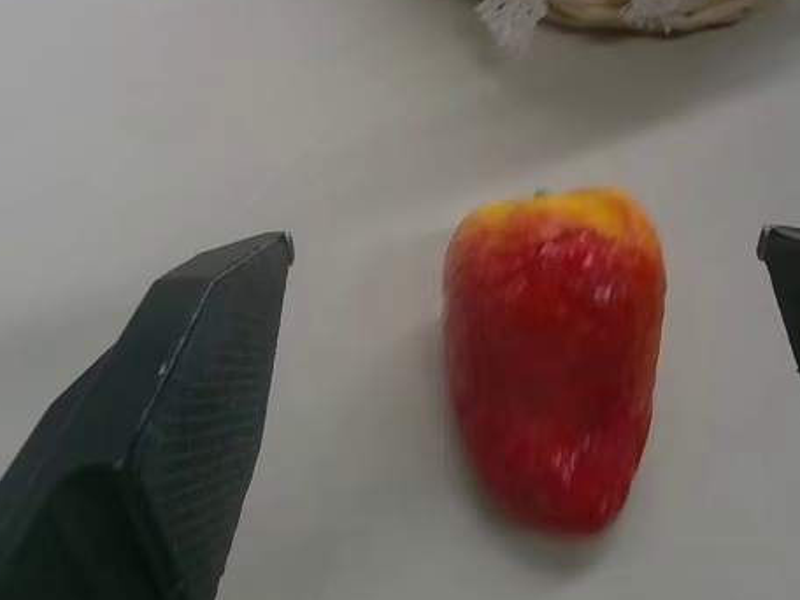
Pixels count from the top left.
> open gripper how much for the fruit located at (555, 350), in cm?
Roughly 4.1 centimetres.
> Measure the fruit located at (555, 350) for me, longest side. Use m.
Roughly 0.064 metres.
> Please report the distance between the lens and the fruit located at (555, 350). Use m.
Roughly 0.127 metres.
